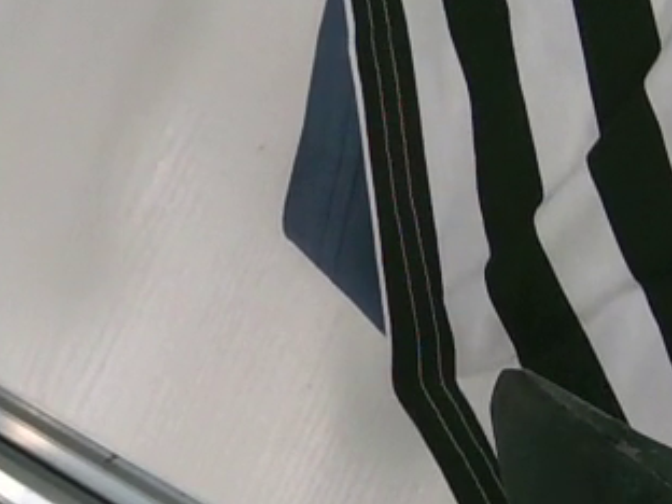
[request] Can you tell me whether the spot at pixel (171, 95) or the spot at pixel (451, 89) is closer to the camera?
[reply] the spot at pixel (451, 89)
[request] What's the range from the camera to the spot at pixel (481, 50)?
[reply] around 10.5 in
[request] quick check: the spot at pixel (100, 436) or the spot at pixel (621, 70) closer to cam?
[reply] the spot at pixel (621, 70)
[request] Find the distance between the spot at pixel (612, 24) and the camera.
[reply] around 9.7 in
